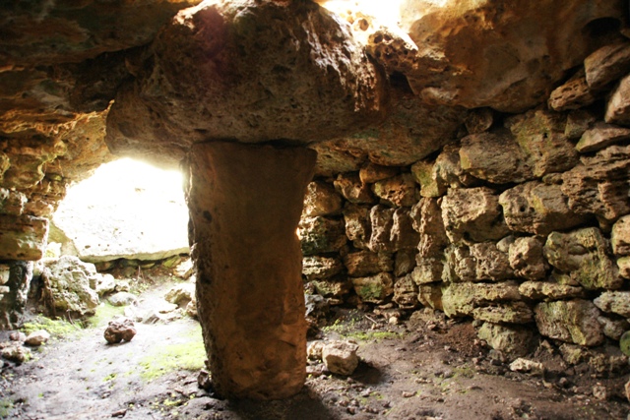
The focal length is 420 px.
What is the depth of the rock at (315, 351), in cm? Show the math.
Edges: (316, 340), (316, 360)
True size ≈ 14.2 cm
Size in pixels = 360 − 340 = 20 px
Depth = focal length × true size ÷ size in pixels = 420 × 14.2 ÷ 20 = 298.2 cm
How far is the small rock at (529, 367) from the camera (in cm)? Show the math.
Edges: (509, 363), (544, 369)
True size ≈ 27.1 cm
Size in pixels = √((544 − 509)² + (369 − 363)²) = 36 px
Depth = focal length × true size ÷ size in pixels = 420 × 27.1 ÷ 36 = 316.2 cm
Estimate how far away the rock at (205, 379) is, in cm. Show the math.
Edges: (203, 368), (205, 390)
True size ≈ 13.3 cm
Size in pixels = √((205 − 203)² + (390 − 368)²) = 22 px
Depth = focal length × true size ÷ size in pixels = 420 × 13.3 ÷ 22 = 253.9 cm
